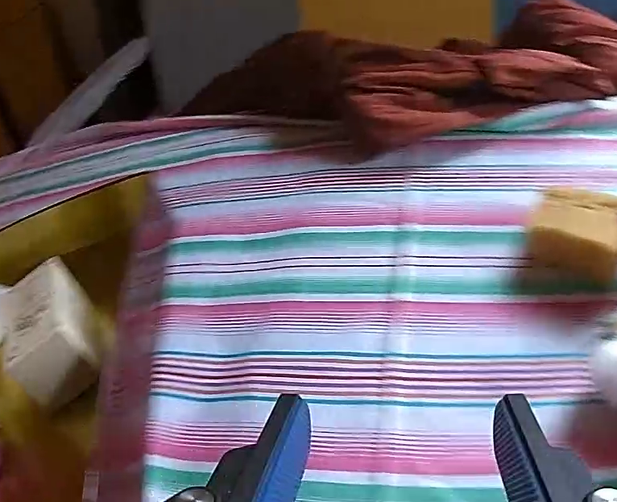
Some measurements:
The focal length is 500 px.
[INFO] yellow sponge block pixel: x=577, y=230
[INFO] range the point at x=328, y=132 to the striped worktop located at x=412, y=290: 21.6 cm
